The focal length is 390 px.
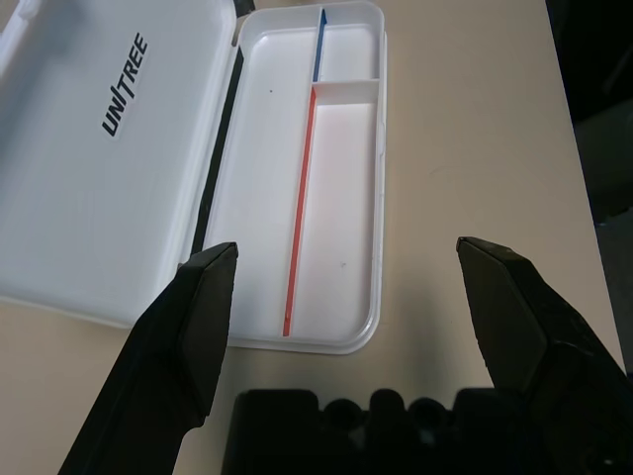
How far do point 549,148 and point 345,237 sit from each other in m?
0.119

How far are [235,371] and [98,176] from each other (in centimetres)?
9.8

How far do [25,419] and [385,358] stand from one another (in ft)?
0.544

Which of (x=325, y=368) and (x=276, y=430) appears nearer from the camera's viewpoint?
(x=276, y=430)

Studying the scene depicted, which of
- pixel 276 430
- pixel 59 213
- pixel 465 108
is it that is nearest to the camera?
pixel 276 430

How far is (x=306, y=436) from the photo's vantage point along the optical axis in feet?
0.198

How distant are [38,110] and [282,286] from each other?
11.3 centimetres

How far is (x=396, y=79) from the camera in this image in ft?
0.770

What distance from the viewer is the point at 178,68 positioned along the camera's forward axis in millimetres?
191

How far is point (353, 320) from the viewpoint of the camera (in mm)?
173

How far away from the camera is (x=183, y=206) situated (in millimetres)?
184

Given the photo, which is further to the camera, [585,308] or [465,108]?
[465,108]

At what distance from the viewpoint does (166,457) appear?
8.0cm

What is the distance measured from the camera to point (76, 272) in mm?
137

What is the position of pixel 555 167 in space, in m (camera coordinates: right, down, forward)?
(0.122, -0.036, 0.199)

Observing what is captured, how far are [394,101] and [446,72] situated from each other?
0.038 m

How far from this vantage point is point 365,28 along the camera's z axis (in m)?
0.238

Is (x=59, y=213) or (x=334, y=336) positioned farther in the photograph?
(x=334, y=336)

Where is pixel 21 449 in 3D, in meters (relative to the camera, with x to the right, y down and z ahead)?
(-0.131, 0.094, 0.172)

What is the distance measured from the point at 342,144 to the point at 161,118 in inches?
3.58

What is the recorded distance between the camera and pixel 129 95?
6.43 inches

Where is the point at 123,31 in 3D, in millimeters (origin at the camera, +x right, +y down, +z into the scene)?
(-81, -87, 163)

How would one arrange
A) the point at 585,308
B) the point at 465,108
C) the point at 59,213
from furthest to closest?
the point at 465,108 > the point at 585,308 > the point at 59,213
